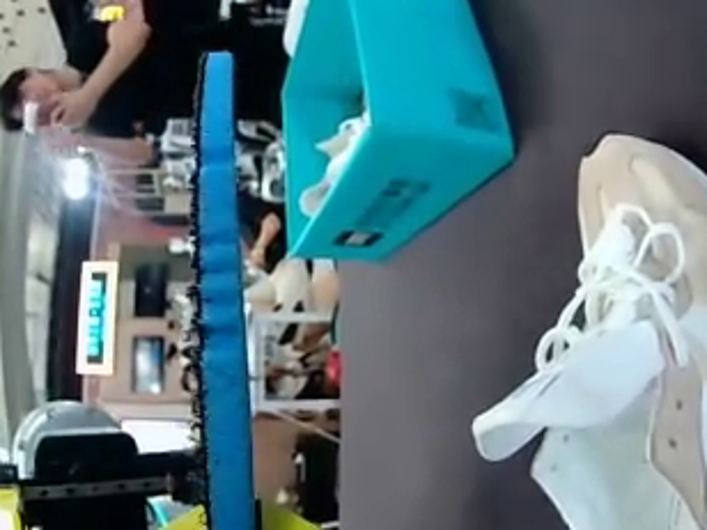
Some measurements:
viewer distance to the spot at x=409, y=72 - 0.400 m.
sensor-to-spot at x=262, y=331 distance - 2.693 m.
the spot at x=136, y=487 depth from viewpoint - 0.227 m.
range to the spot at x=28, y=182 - 5.656 m.
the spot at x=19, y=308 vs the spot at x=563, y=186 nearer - The spot at x=563, y=186.
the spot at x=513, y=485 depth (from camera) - 0.384 m.
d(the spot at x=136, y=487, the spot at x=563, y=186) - 0.366 m.
